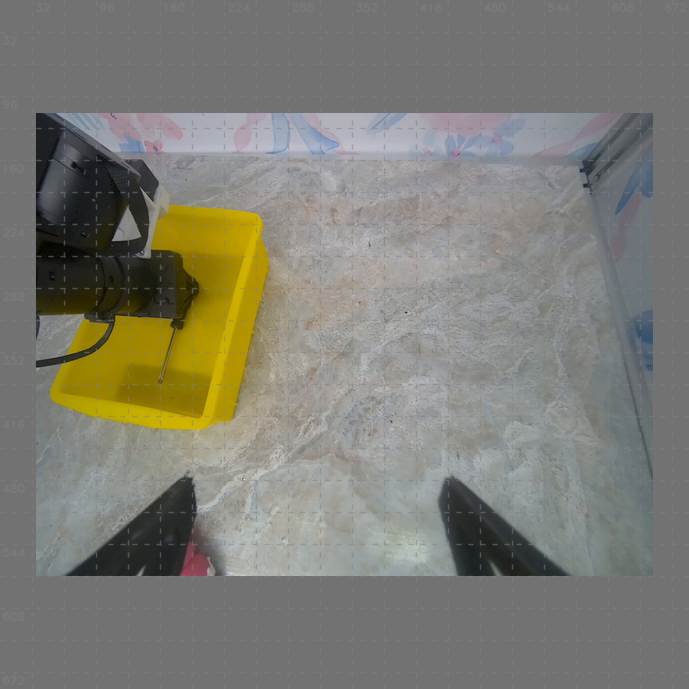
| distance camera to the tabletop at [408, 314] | 35.5 cm. |
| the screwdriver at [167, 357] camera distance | 32.4 cm. |
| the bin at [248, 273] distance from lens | 28.7 cm. |
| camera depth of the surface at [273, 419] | 31.0 cm. |
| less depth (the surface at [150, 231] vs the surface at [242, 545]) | The surface at [150, 231]. |
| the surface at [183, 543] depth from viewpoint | 8.0 cm. |
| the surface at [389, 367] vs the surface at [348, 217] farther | The surface at [348, 217]. |
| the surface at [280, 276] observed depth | 37.0 cm. |
